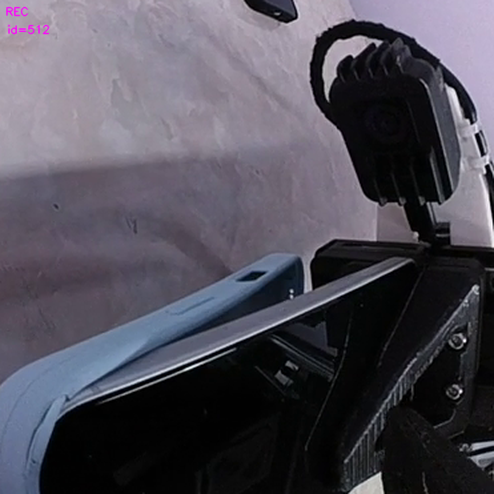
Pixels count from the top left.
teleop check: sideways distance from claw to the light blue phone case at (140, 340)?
0.6 inches to the left.
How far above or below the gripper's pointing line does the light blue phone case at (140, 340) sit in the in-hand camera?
1.3 inches up.
